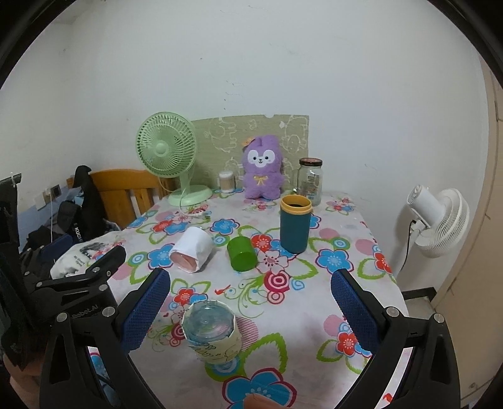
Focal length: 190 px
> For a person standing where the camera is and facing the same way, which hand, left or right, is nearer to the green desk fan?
Left
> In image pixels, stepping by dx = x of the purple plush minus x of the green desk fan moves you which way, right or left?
Right
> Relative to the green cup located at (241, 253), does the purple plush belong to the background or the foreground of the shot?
The background
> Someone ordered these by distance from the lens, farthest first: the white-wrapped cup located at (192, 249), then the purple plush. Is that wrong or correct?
Wrong
